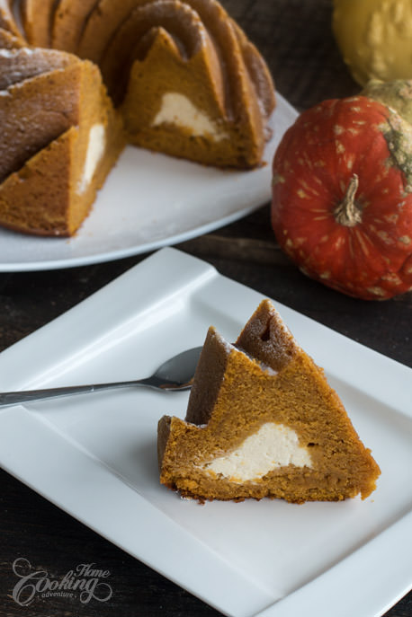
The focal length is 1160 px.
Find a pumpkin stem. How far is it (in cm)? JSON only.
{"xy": [349, 206], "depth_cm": 61.1}
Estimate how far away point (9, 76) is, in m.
0.67
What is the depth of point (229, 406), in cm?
50.9
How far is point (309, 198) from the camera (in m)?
0.63
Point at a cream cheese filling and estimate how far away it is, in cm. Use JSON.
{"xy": [262, 454], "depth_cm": 52.5}
